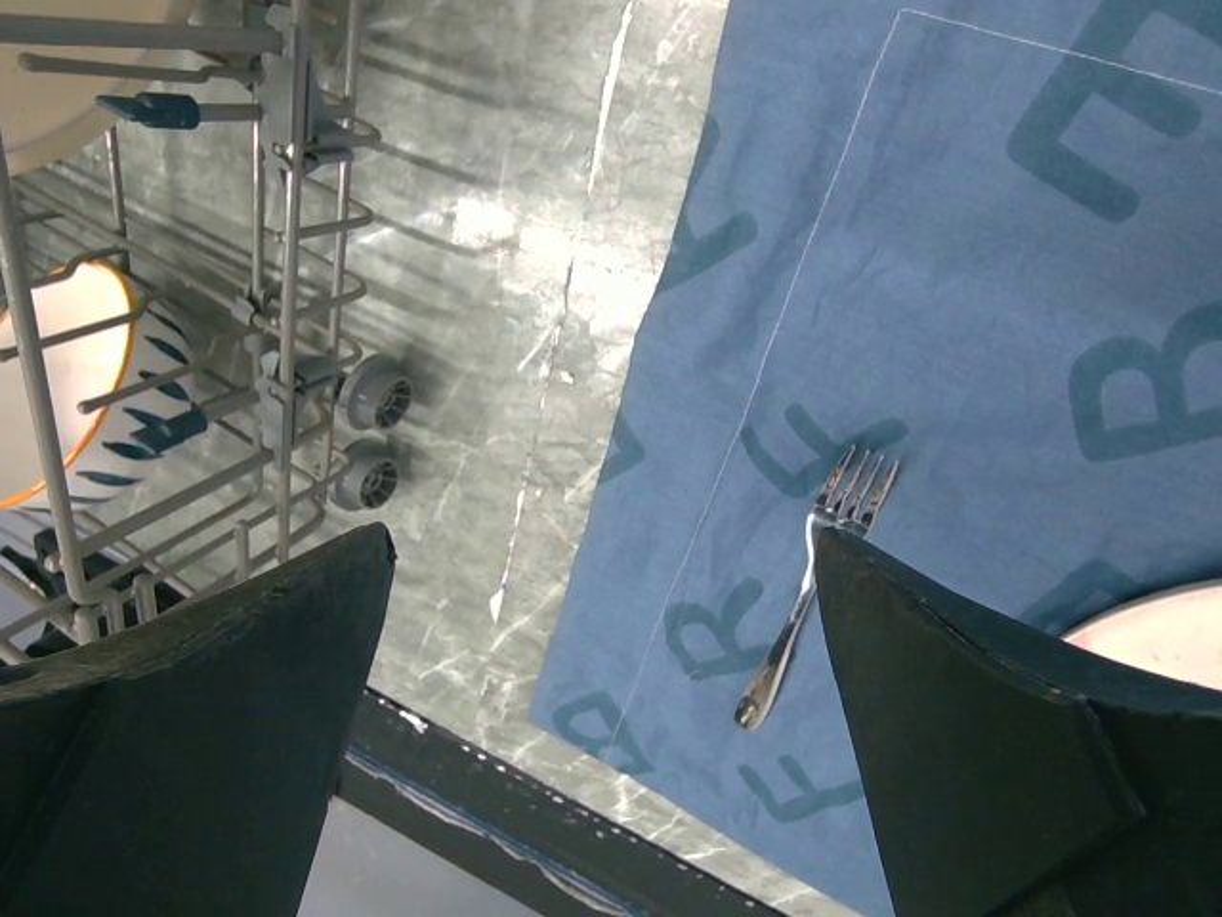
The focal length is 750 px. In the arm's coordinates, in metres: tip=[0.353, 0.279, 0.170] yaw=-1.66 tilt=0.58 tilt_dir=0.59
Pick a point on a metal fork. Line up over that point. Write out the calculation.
Metal fork: at (850, 497)
Spot straight below the gripper: (770, 348)
Offset right in the picture ≈ 0.035 m
Offset up in the picture ≈ -0.055 m
Picture right, in the arm's axes = (cos(yaw), sin(yaw)) = (cos(-1.66), sin(-1.66)) = (-0.089, -0.996)
Picture up, in the arm's axes = (-sin(yaw), cos(yaw)) = (0.996, -0.089)
Move = offset right · picture right + offset up · picture up = 0.035 · (-0.089, -0.996) + (-0.055) · (0.996, -0.089) = (-0.058, -0.030) m
New position = tip + move = (0.353, 0.279) + (-0.058, -0.030) = (0.295, 0.249) m
Distance to move = √((-0.058)² + (-0.030)²) = 0.065 m
Already lined up (within 0.02 m)? 0.065 ≥ 0.02, so no
